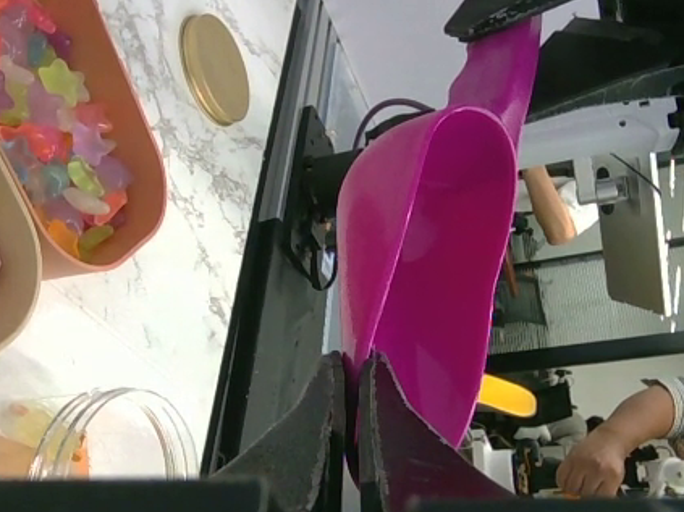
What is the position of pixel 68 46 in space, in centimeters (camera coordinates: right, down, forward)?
(-13.4, -10.3, 31.8)

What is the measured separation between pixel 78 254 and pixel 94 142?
0.06 metres

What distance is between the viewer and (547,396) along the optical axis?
405.8 centimetres

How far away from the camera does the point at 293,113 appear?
655mm

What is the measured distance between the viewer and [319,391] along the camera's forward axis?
112 millimetres

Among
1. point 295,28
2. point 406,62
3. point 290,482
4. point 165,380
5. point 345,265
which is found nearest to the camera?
point 290,482

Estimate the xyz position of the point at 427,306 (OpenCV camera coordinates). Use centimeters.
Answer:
(2.3, 1.3, 16.6)

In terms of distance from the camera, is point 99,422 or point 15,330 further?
point 99,422

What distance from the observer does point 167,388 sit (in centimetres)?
38.1

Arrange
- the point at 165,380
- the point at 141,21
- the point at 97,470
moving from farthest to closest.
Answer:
1. the point at 141,21
2. the point at 165,380
3. the point at 97,470

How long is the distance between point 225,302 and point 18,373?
7.60 inches

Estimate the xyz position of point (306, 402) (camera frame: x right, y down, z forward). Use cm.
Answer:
(-0.6, 2.5, 10.7)

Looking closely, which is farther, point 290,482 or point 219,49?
point 219,49

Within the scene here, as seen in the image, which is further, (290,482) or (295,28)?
(295,28)

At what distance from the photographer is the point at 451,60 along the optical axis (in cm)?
89.0

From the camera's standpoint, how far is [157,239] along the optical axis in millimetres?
399

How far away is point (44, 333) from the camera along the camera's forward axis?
299 mm

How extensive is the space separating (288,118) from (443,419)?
53.3 centimetres

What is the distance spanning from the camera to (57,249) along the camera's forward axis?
0.26 meters

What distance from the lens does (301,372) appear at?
0.56 meters

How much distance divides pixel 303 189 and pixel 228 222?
14.8cm

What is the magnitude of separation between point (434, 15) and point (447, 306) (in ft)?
2.46

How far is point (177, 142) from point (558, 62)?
26.5 cm
